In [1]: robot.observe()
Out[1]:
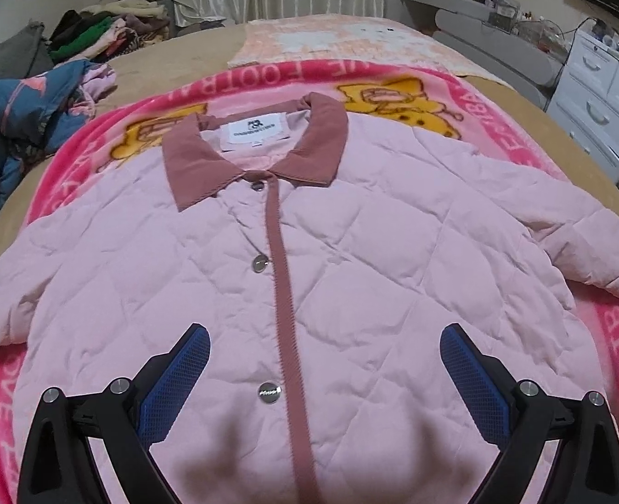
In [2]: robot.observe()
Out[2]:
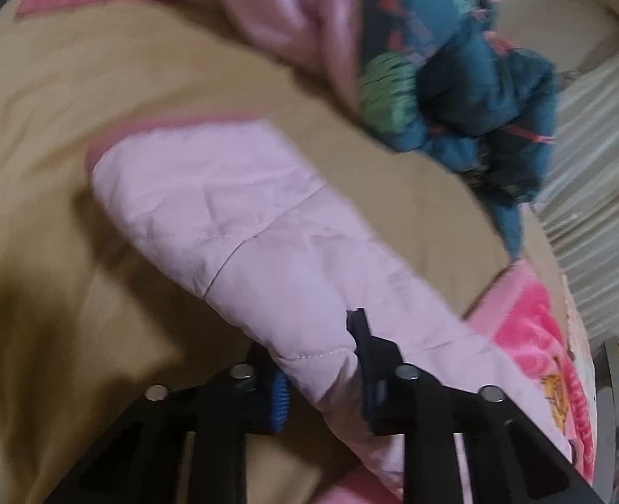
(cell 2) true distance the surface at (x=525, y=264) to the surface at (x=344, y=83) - 0.487 metres
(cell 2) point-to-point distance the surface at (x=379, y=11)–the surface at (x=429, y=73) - 0.138 metres
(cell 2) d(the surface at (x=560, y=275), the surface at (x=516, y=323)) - 1.049 metres
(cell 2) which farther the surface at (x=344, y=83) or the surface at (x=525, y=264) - the surface at (x=525, y=264)
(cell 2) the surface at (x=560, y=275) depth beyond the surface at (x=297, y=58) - 0.604 metres
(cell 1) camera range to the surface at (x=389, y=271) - 0.209 metres
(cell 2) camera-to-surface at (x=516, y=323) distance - 0.324 metres
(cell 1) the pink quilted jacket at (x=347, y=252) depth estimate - 0.222 metres
